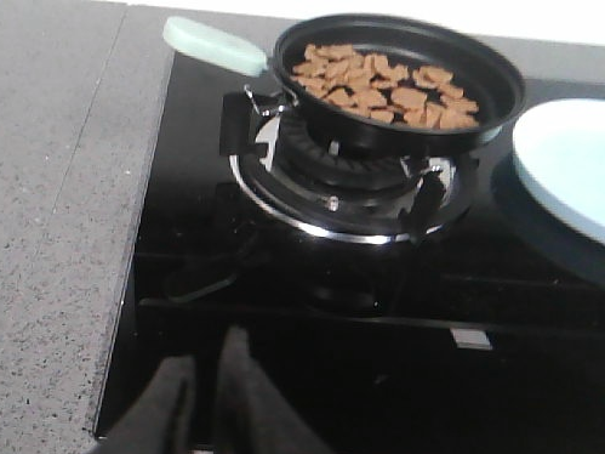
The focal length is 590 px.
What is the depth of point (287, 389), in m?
0.32
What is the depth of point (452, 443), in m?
0.30
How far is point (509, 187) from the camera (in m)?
0.45
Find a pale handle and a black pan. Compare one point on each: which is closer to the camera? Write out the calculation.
Pale handle: at (213, 43), depth ~ 34.5 cm
Black pan: at (398, 73), depth ~ 42.7 cm
Comparison: 34.5 < 42.7
Closer to the camera: pale handle
